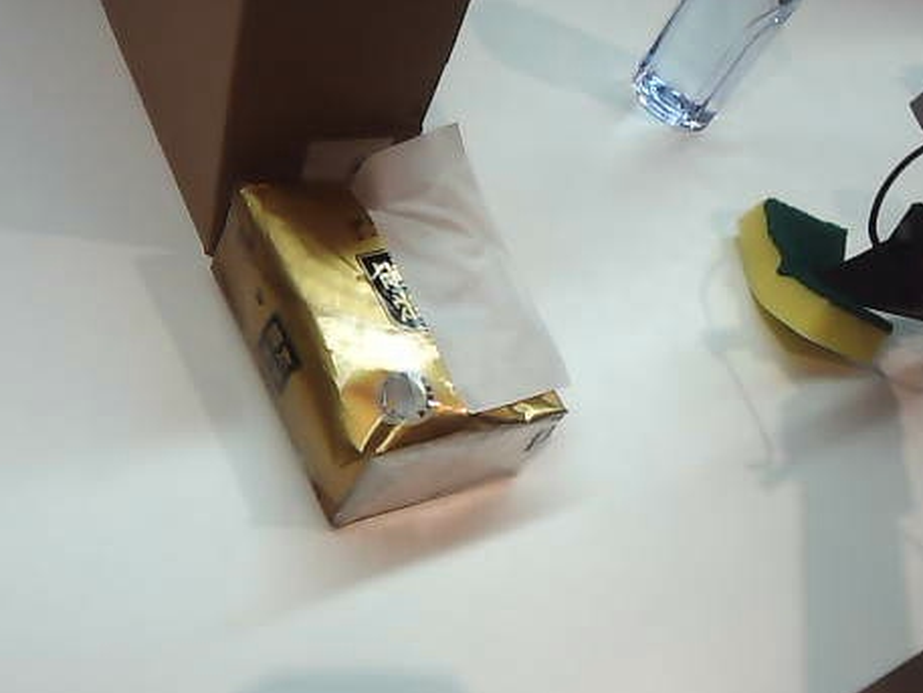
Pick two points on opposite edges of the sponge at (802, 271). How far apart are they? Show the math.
True size ≈ 10.6 cm
Edge pixels: (769, 201), (844, 356)
Size in pixels = √((844 − 769)² + (356 − 201)²) = 172 px
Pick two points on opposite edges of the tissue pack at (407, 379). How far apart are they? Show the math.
True size ≈ 14.2 cm
Edge pixels: (315, 185), (459, 490)
Size in pixels = √((459 − 315)² + (490 − 185)²) = 337 px
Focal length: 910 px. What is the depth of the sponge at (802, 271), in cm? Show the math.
Distance from the camera = focal length × true size / size in pixels = 910 × 10.6 / 172 = 56.1 cm
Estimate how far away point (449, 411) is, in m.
0.355
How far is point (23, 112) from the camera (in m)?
0.415
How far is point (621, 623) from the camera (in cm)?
41.7
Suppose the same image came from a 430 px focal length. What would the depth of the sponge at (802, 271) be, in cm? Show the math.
Distance from the camera = focal length × true size / size in pixels = 430 × 10.6 / 172 = 26.5 cm
